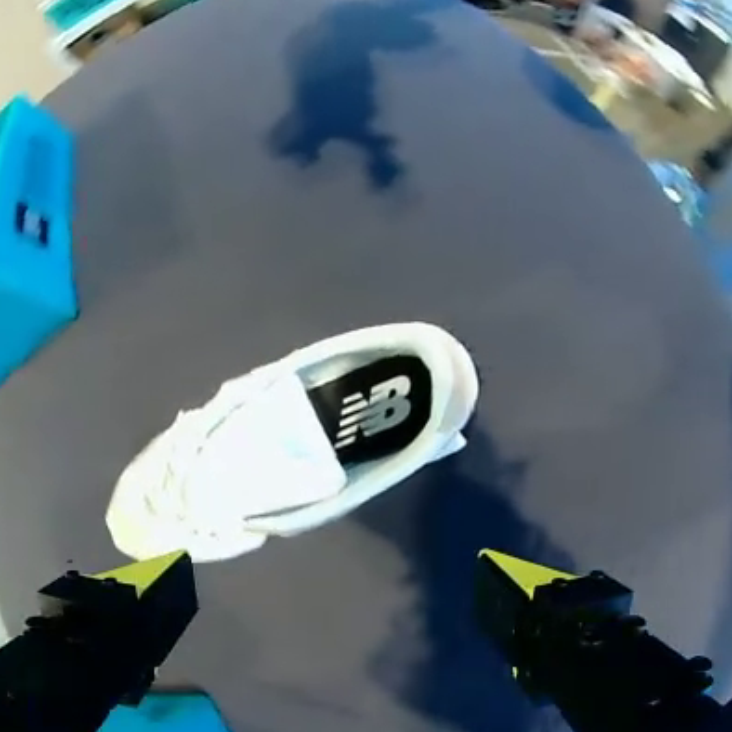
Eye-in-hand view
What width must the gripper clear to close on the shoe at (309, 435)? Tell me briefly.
The shoe at (309, 435) measures 3.4 inches across.
